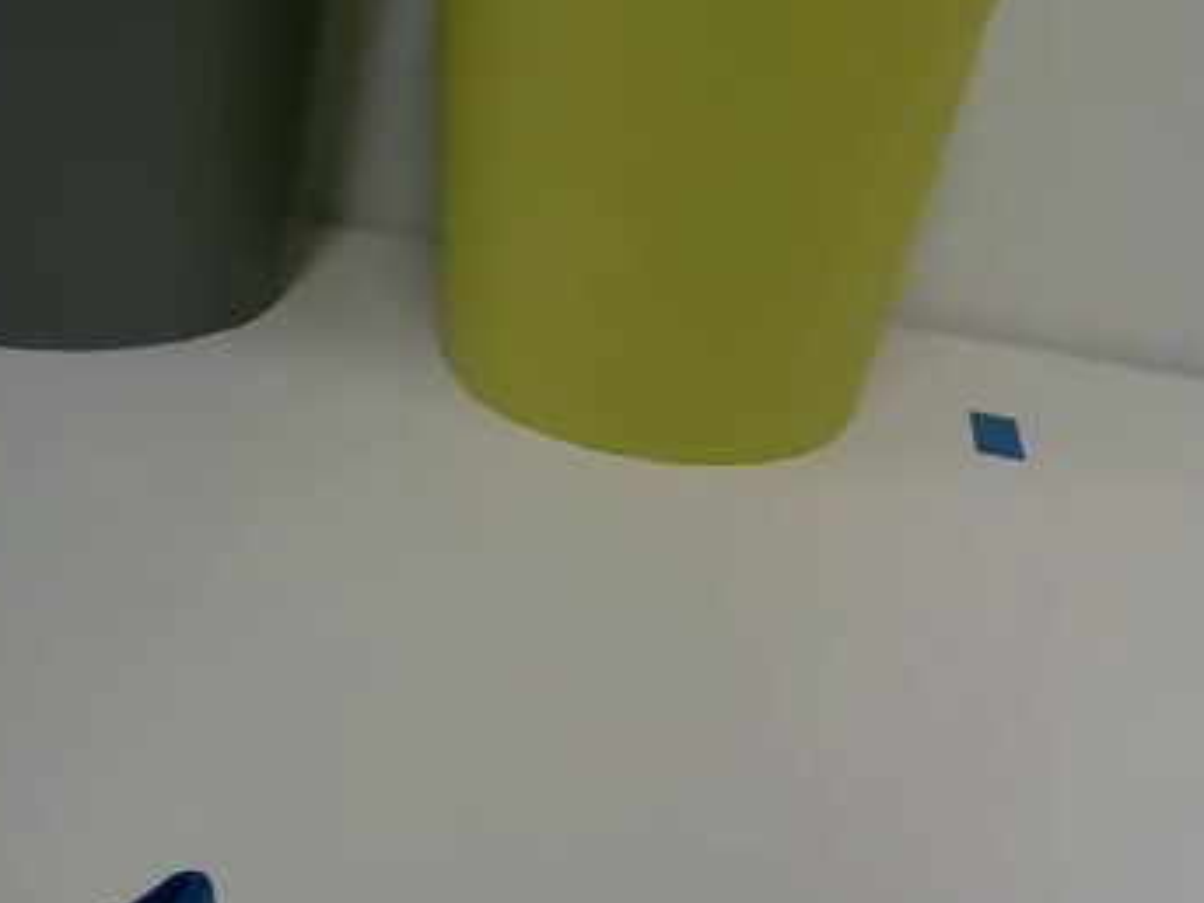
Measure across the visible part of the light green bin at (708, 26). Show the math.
Real size ~ 16.5 cm
Edges: (441, 20), (956, 102)
Apparent size = sqrt((956 - 441)**2 + (102 - 20)**2) = 521 px
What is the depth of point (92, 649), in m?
0.322
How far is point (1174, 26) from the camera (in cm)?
55.1
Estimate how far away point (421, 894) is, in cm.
27.5
